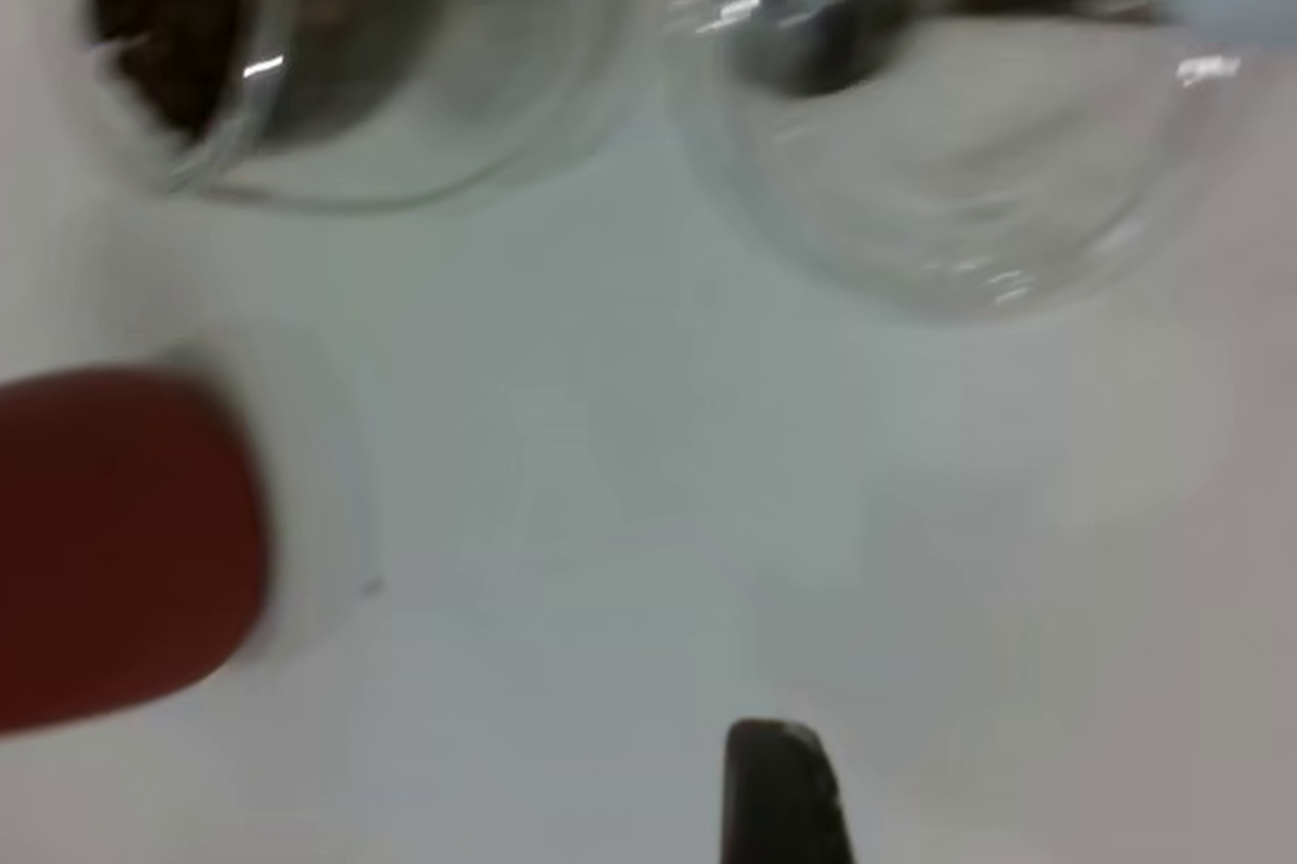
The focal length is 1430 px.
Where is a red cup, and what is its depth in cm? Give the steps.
Location: (62, 547)
Opposite edges: (18, 382), (96, 715)
Size in pixels = √((96 - 18)² + (715 - 382)²) = 342 px
True size ≈ 8.8 cm
Depth = focal length × true size / size in pixels = 1430 × 8.8 / 342 = 36.8 cm
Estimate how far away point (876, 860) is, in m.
0.25
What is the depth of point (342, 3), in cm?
22.2
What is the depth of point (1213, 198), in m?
0.19
